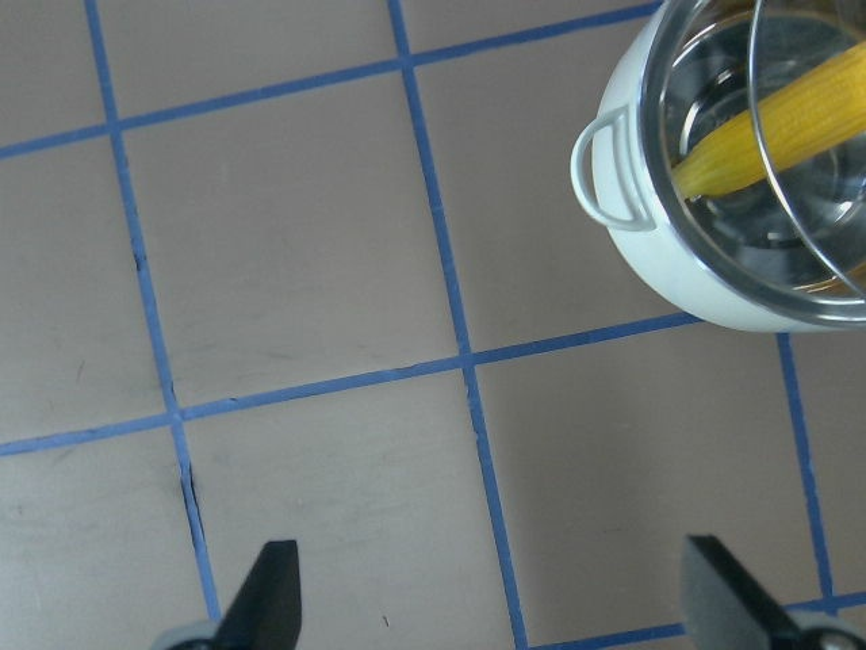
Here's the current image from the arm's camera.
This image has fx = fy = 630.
How far ahead along the tool axis is the corn at pixel (816,114) from the TCP?
A: 0.236 meters
B: 0.135 meters
-> A
how far sideways is the corn at pixel (816,114) from the tool tip
A: 0.219 meters to the left
B: 0.219 meters to the right
-> B
According to the camera on the gripper, do we move up or down to point at the corn at pixel (816,114)?
A: down
B: up
-> B
